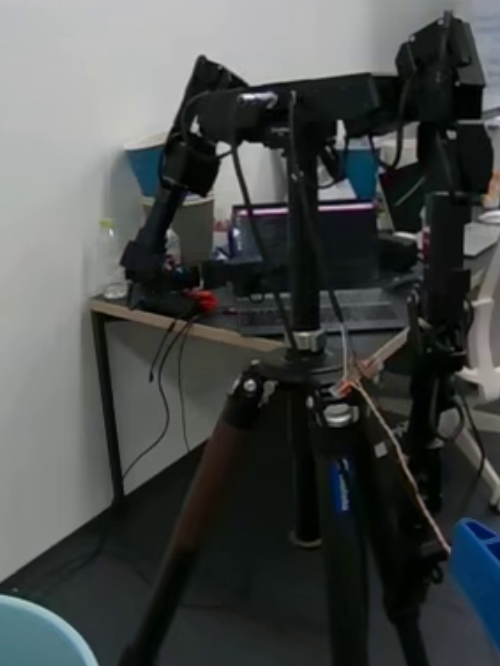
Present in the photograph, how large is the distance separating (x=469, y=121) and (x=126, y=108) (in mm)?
1348

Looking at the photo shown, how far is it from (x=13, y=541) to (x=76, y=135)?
1.045 meters

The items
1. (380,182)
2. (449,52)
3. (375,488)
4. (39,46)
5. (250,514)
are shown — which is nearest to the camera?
(449,52)

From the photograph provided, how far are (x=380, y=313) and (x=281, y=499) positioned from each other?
0.798 m

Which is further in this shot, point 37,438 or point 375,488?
point 37,438

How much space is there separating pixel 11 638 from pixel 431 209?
0.483 metres

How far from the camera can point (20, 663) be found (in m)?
0.337

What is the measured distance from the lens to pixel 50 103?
1.589 m

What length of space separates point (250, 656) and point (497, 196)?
1.783 meters

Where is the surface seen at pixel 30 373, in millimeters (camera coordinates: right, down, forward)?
(-546, 101, 1690)

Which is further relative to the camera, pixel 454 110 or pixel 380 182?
pixel 380 182

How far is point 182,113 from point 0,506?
126.9 cm

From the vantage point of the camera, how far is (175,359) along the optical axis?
6.996 ft

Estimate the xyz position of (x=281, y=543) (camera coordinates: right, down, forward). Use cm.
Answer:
(8.8, 59.1, 195.0)

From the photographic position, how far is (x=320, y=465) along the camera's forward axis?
72.3 centimetres

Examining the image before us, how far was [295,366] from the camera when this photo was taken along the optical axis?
28.88 inches

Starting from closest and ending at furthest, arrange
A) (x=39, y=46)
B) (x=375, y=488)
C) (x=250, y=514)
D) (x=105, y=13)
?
(x=375, y=488) → (x=39, y=46) → (x=105, y=13) → (x=250, y=514)

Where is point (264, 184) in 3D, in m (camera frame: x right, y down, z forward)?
(0.044, -0.496, 2.355)

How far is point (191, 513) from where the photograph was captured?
2.657 feet

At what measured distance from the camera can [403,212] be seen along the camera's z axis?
7.013 ft

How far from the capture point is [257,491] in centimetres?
218.6

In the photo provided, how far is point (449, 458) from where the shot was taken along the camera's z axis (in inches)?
92.99

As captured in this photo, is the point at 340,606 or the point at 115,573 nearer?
the point at 340,606
